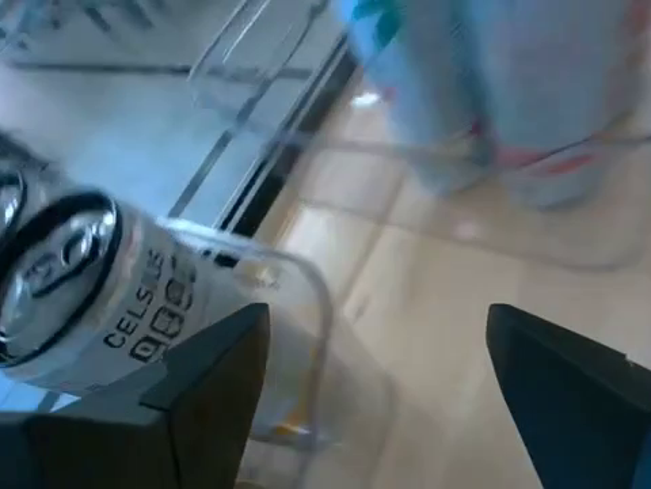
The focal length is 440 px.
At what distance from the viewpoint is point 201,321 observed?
0.454ft

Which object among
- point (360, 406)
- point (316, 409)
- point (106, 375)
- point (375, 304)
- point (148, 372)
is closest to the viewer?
point (148, 372)

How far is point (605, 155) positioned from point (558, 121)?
4.3 cm

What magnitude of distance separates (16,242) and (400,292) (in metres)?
0.18

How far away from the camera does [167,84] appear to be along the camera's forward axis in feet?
8.34

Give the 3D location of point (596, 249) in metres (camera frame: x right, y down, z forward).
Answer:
(0.137, 0.002, 0.215)

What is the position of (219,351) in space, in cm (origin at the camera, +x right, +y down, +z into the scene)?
(-1.8, 1.9, 7.7)

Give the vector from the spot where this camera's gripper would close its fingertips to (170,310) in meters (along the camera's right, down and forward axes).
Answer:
(-0.059, -0.001, 0.018)

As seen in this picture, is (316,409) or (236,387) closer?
(236,387)

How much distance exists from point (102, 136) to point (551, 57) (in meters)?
2.79

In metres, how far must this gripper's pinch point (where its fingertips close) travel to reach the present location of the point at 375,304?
0.15

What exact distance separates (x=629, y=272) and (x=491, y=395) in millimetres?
89

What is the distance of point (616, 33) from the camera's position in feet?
0.55

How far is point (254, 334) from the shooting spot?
0.299 ft

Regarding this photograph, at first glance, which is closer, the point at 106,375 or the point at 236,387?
the point at 236,387

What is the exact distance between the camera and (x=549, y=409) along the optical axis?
0.08 m

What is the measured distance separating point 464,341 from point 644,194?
0.393 feet

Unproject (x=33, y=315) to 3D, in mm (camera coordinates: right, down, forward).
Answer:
(-72, 18, 111)

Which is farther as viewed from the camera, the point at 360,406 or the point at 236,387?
the point at 360,406

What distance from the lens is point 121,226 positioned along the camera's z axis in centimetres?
12.0

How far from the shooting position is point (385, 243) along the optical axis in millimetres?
272

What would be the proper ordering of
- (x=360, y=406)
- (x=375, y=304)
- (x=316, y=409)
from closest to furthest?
(x=316, y=409), (x=360, y=406), (x=375, y=304)

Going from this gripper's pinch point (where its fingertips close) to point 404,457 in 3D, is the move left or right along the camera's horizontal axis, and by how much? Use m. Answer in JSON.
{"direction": "right", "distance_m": 0.023}

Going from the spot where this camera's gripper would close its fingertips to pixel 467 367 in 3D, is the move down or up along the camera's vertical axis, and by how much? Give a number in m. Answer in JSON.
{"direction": "down", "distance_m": 0.041}

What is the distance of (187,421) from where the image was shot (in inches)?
2.49

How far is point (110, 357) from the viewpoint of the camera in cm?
11.7
